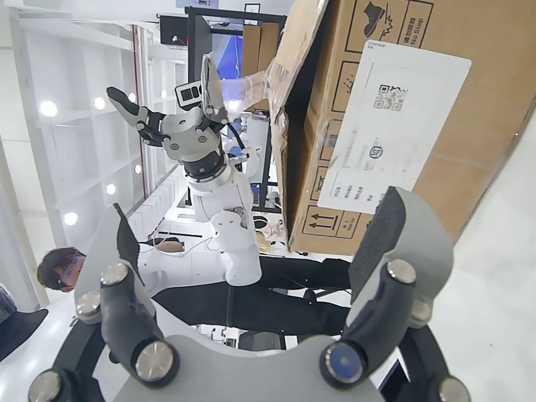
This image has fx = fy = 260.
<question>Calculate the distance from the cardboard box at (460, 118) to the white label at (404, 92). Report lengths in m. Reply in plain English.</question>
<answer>The actual distance between the cardboard box at (460, 118) and the white label at (404, 92) is close to 0.052 m.</answer>
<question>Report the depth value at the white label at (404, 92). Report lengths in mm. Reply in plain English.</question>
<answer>The distance from the camera to the white label at (404, 92) is 183 mm.</answer>
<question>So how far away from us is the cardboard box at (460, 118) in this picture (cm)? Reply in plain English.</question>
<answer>The estimated depth of the cardboard box at (460, 118) from the camera is 19.2 cm.</answer>
